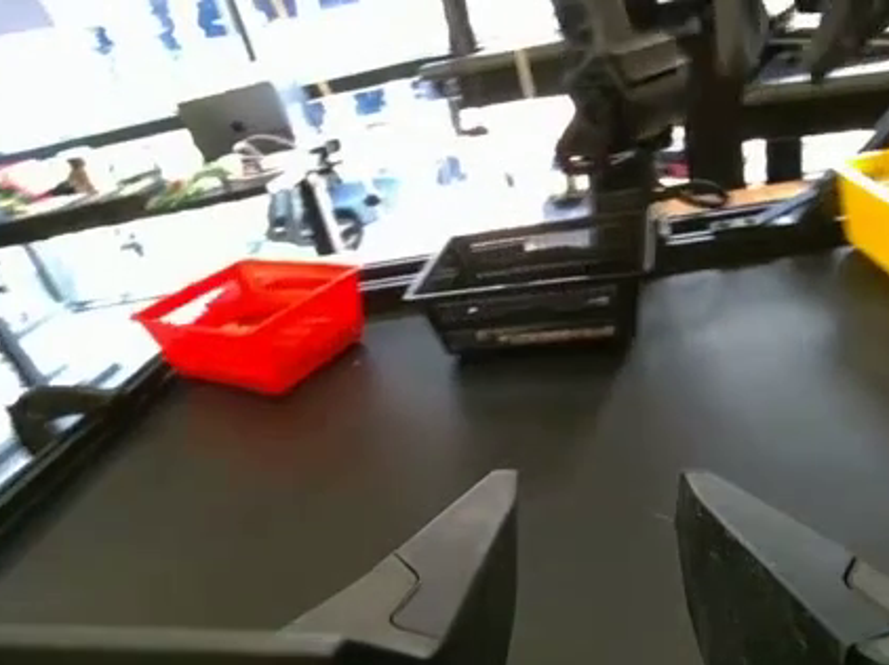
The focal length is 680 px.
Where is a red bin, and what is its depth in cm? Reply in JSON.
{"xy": [277, 333], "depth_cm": 45.2}
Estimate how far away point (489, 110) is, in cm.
94.6
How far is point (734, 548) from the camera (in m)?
0.08
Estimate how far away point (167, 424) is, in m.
0.47
